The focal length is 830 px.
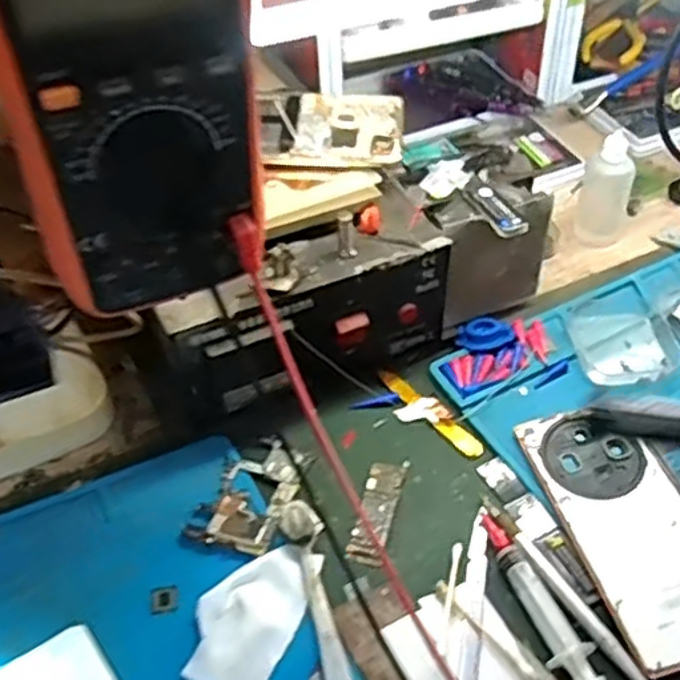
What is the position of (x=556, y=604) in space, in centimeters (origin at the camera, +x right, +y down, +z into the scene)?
(10.8, 13.2, 39.2)

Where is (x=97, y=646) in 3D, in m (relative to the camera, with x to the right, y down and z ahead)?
(-0.113, 0.145, 0.392)

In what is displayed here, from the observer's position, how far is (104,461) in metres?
0.484

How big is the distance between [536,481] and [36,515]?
0.270 m

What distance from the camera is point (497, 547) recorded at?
0.420 metres

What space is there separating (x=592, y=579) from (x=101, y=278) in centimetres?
27.4

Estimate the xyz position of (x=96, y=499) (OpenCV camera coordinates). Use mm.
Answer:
(-130, 88, 457)

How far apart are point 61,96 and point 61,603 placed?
0.247m

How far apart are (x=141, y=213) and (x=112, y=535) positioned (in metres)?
0.188

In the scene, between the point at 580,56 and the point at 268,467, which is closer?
the point at 268,467

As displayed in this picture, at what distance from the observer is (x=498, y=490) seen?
1.488 feet

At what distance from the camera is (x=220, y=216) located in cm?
35.2

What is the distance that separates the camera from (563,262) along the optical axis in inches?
23.43

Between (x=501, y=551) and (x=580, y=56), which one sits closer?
(x=501, y=551)

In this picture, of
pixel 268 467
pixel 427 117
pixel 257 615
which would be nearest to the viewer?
pixel 257 615

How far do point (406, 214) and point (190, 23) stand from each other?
0.219 metres

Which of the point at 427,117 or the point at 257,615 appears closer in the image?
the point at 257,615

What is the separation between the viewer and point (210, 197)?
34.4cm

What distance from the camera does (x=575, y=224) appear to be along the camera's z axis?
604mm

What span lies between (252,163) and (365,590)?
0.708 feet

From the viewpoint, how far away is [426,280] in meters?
0.482

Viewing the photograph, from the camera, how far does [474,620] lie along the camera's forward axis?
393 millimetres

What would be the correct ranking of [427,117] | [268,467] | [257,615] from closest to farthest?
[257,615] < [268,467] < [427,117]
